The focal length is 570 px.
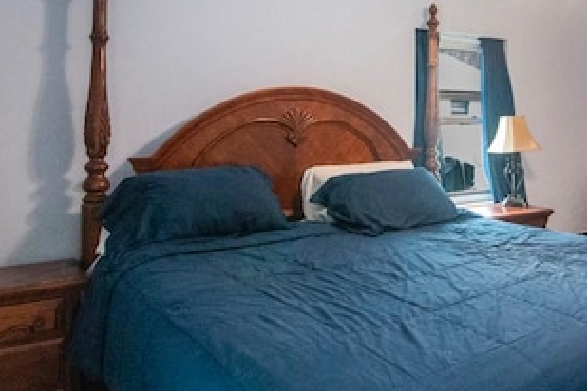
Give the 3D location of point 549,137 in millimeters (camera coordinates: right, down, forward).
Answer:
(2075, -452, 4315)

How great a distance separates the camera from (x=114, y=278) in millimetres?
2312

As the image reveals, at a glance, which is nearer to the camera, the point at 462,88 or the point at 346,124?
the point at 346,124

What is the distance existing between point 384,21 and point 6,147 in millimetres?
2152

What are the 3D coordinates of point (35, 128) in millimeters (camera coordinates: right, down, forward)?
(-1121, -323, 2814)

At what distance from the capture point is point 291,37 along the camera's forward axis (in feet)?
10.8

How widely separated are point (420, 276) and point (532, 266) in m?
0.43

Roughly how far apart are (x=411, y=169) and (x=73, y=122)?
5.53 ft

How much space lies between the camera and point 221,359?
1456 mm

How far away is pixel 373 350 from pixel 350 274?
69 centimetres

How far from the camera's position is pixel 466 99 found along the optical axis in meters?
4.13

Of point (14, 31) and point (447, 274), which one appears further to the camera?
point (14, 31)

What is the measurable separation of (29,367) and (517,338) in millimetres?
1877

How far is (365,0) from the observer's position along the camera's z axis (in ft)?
11.4

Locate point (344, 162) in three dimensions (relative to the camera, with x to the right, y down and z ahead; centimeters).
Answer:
(32, -20, 340)

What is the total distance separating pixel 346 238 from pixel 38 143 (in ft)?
4.74

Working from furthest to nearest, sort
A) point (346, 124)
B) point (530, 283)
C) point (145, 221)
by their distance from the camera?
point (346, 124), point (145, 221), point (530, 283)

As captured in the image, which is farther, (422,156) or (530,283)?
(422,156)

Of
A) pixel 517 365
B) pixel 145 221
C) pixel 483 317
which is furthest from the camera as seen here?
pixel 145 221

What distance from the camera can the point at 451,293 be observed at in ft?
5.73

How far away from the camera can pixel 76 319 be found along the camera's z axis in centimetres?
250

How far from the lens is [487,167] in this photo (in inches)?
163
